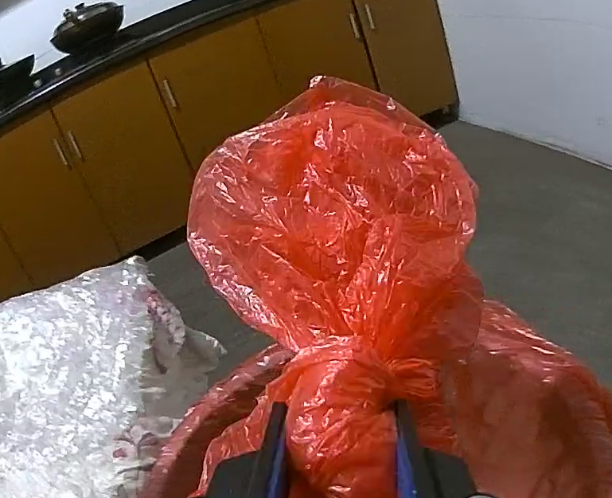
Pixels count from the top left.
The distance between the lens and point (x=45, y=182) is 1.59 m.
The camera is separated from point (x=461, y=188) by 0.14 m.
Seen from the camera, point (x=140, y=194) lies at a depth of 1.74 m.
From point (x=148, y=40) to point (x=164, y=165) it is 0.46 m.
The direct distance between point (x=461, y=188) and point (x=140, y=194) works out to 1.74 m.
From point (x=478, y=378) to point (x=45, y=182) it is 1.70 m.
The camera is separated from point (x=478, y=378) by 0.31 m.
